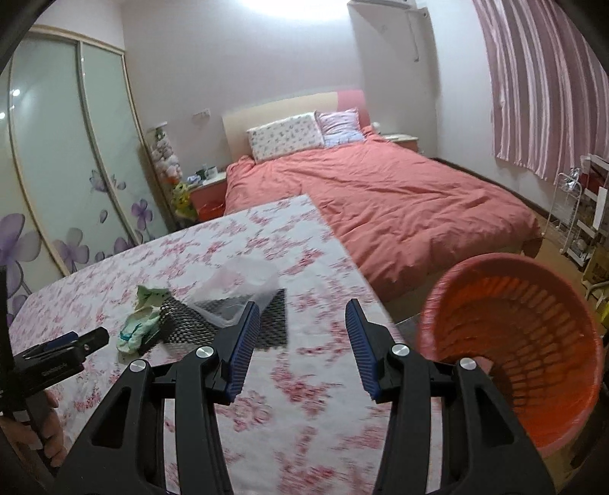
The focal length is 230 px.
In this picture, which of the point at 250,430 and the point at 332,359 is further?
the point at 332,359

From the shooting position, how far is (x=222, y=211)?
190.5 cm

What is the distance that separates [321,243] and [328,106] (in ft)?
7.262

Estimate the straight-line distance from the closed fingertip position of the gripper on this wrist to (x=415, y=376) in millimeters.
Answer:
77

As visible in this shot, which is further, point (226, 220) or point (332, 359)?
point (226, 220)

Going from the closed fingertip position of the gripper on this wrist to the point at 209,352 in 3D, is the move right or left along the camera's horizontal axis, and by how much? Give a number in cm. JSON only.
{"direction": "left", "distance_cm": 3.5}

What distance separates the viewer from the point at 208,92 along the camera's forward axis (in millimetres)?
1779

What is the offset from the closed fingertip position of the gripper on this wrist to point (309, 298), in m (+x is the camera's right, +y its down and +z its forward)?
(0.004, 0.019, 0.122)

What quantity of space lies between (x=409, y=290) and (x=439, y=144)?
279.5 centimetres

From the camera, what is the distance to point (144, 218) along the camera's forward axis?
1.741 meters

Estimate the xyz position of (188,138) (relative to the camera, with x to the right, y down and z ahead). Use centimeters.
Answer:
(-115.4, -109.3, 196.4)

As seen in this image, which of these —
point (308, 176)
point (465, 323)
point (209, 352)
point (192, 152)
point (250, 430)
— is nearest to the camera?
point (209, 352)

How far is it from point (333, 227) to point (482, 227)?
0.570 meters

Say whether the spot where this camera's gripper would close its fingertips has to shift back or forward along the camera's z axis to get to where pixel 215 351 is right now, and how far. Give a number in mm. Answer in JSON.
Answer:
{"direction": "back", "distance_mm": 55}

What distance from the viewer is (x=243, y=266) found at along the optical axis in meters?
0.321

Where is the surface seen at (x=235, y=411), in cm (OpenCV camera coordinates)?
(-5.7, 13.6, 15.5)

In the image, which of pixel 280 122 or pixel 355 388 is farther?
pixel 280 122

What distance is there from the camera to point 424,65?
6.413 feet

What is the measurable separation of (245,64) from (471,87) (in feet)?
7.821

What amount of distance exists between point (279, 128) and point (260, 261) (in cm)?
198.0

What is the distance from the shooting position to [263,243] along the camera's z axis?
364 millimetres

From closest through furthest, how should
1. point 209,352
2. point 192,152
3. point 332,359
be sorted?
point 209,352, point 332,359, point 192,152

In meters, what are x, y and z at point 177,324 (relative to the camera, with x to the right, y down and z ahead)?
(-0.144, 0.087, 0.230)

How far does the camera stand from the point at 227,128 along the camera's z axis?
1966 millimetres

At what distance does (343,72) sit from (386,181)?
64.99 inches

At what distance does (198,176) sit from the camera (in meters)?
1.994

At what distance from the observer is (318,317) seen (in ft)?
0.750
